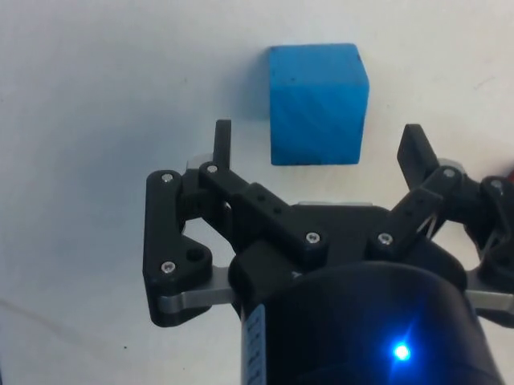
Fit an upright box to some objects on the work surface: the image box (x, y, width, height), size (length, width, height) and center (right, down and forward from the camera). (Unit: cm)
- blue cube: [269, 44, 100, 121]; [4.8, 4.7, 5.4]; [3.2, -5.2, 27.6] cm

